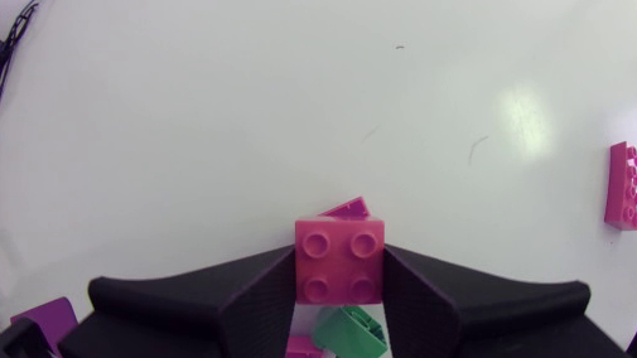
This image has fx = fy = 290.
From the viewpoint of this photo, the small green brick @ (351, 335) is eleven centimetres away.
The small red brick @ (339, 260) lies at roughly eleven centimetres from the camera.
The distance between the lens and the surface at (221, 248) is sixteen centimetres.
